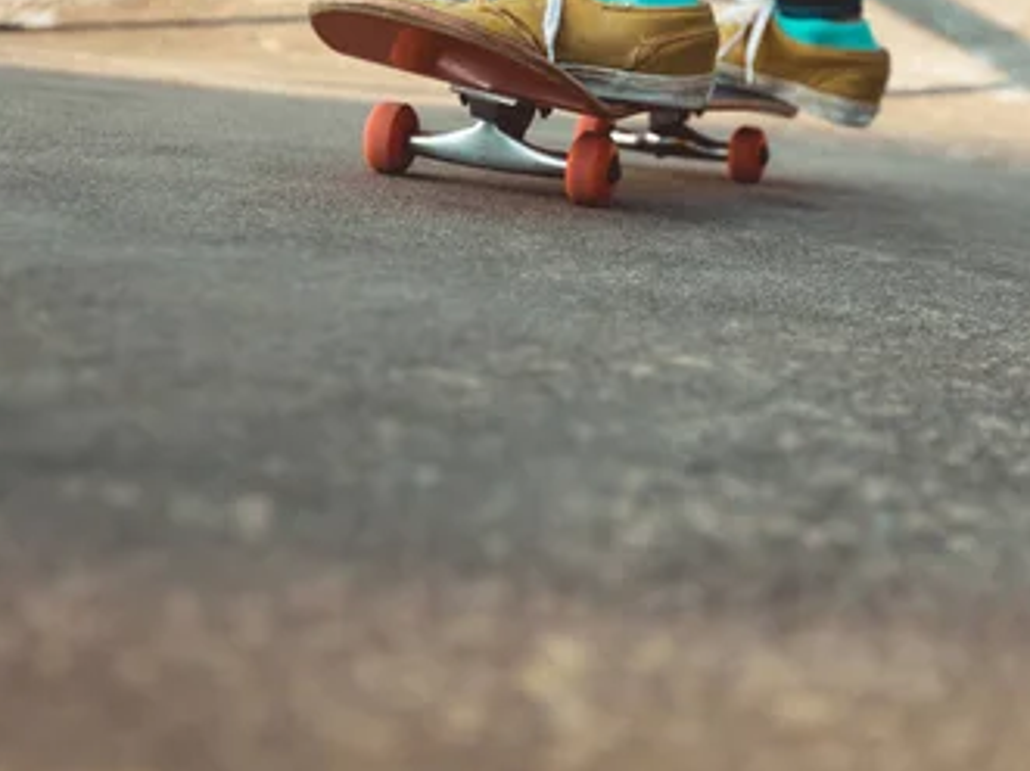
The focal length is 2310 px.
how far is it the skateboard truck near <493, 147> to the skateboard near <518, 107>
4 cm
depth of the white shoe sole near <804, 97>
190 cm
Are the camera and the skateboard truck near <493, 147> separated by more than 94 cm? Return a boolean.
true
